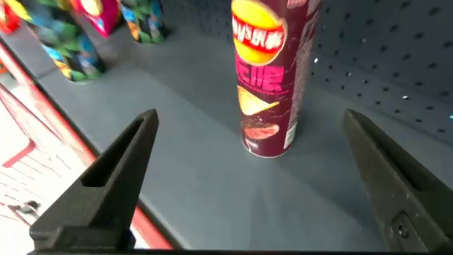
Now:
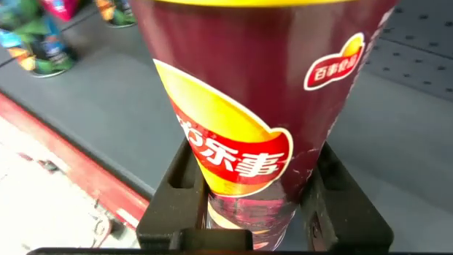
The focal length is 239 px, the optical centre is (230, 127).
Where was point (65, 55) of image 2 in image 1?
[94, 68]
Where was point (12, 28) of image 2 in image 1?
[54, 45]
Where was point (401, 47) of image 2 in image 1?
[390, 81]
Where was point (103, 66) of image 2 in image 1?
[124, 78]
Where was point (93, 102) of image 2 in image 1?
[107, 108]
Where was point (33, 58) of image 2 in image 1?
[69, 68]
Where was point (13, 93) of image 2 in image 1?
[52, 96]
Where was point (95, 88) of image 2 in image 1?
[113, 96]
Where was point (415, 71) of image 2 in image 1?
[407, 107]
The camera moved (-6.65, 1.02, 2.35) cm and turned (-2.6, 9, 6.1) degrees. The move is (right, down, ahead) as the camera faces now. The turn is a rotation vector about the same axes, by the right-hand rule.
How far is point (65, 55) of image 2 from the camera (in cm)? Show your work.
Same point in image 1: (94, 68)
Lens distortion: small
Without the rotation = (94, 68) rotated by (2.6, -9, -6.1) degrees = (30, 68)
Parallax in x = 30 - 65 = -35 px
Pixels from centre = 30 - 230 = -200 px
Depth = (focal length · move right - pixels from centre · move ahead) / parallax = (239 · (-6.65) - (-200) · 2.35) / (-35) = (-1589.35 - (-470)) / (-35) = -1119.35 / (-35) = 32.0 cm
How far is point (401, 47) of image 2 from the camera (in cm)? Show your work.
Same point in image 1: (390, 81)
Lens distortion: small
Without the rotation = (390, 81) rotated by (2.6, -9, -6.1) degrees = (336, 60)
Parallax in x = 336 - 401 = -65 px
Pixels from centre = 336 - 230 = 106 px
Depth = (focal length · move right - pixels from centre · move ahead) / parallax = (239 · (-6.65) - 106 · 2.35) / (-65) = (-1589.35 - 249.1) / (-65) = -1838.45 / (-65) = 28.3 cm
